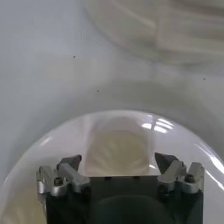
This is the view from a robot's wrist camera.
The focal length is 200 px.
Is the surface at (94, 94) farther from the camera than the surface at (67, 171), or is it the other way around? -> The surface at (94, 94).
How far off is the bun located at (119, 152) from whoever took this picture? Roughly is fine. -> About 10 inches.
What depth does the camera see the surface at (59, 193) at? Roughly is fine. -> About 6 inches.
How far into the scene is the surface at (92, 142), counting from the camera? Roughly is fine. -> About 10 inches.
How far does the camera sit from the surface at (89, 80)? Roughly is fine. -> About 11 inches.
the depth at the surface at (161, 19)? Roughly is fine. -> About 11 inches.
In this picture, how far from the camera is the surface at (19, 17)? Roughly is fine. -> About 12 inches.
